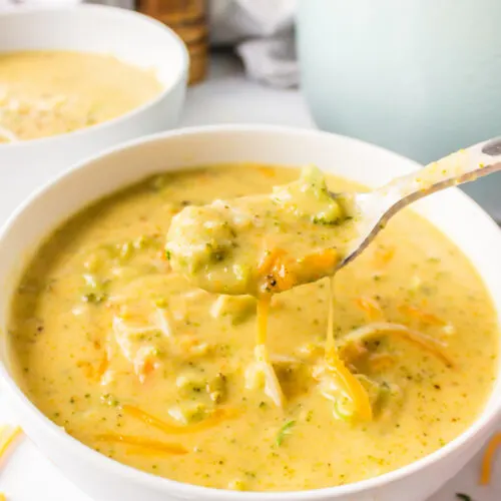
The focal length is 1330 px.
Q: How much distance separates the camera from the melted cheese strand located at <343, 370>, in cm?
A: The melted cheese strand located at <343, 370> sits about 36.9 centimeters away.
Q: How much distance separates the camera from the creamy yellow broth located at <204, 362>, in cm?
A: The creamy yellow broth located at <204, 362> sits about 37.8 centimeters away.
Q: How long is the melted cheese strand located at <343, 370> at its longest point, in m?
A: Approximately 0.040 meters.
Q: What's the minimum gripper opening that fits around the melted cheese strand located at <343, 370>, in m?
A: I'd estimate 0.005 meters.
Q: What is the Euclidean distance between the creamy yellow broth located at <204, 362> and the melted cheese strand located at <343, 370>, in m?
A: The distance is about 0.040 meters.
